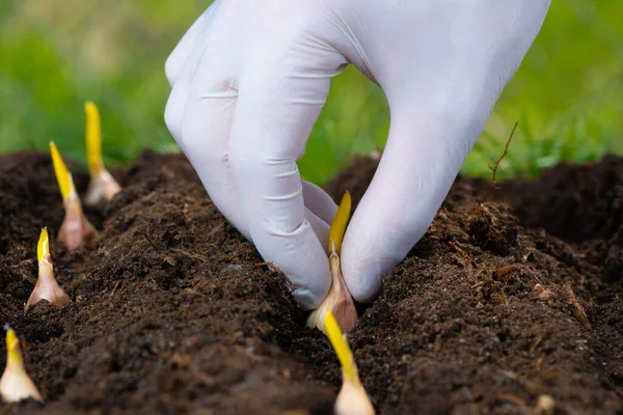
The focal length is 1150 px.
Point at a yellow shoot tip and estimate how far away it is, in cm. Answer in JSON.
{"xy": [341, 348], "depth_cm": 36.6}
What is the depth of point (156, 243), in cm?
44.9
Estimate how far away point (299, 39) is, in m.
0.415
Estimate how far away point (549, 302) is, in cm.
41.6
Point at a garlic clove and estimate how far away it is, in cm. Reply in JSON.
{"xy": [337, 281], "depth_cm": 44.1}
